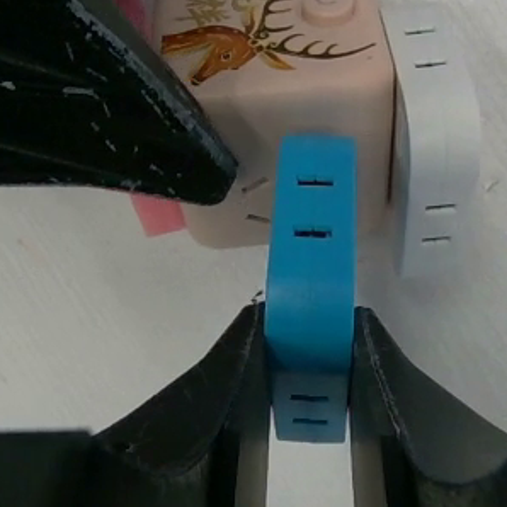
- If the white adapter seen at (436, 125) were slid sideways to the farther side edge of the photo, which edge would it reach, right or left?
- Left.
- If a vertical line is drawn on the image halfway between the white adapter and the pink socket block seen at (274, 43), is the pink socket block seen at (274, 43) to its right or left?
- Left.
